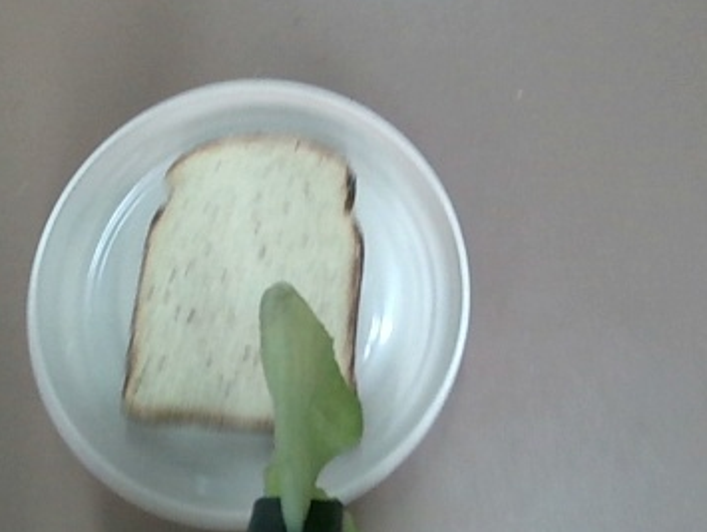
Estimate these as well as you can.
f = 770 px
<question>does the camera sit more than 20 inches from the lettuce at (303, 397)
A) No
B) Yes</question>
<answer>A)</answer>
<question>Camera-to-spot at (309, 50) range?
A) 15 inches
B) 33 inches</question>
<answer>A)</answer>
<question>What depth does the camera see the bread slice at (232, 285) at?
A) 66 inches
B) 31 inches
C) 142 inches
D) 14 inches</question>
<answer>D)</answer>
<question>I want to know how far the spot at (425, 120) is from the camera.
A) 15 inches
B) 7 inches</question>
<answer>A)</answer>
